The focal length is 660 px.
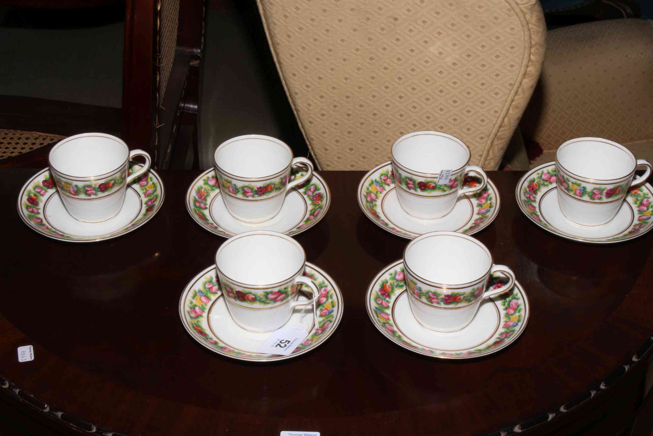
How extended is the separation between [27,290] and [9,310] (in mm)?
33

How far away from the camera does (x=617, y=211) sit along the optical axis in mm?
800

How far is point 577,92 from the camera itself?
1472mm

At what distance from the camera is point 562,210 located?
0.81 meters

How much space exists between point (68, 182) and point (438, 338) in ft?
1.44

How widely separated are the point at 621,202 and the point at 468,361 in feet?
1.02

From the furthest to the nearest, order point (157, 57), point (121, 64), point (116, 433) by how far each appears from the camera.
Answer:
1. point (121, 64)
2. point (157, 57)
3. point (116, 433)

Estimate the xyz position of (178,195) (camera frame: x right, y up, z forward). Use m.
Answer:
(-0.19, 0.03, 0.86)

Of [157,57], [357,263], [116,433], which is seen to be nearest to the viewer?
[116,433]

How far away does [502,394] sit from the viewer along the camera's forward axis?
601 mm

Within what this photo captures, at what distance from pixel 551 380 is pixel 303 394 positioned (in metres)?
0.23

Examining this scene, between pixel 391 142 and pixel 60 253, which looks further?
pixel 391 142

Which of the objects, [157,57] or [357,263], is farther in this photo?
[157,57]

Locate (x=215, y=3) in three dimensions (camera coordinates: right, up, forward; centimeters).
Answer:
(-28, 54, 164)

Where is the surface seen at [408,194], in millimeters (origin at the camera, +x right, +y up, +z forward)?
(98, 28, 784)

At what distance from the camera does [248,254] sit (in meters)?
0.69

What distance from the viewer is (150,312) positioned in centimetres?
69

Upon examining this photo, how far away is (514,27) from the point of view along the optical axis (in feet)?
3.12

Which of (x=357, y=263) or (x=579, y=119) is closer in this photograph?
(x=357, y=263)

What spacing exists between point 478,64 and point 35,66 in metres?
1.38

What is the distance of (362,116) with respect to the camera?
1.14m

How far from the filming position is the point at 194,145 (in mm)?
1437

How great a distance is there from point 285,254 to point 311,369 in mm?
124
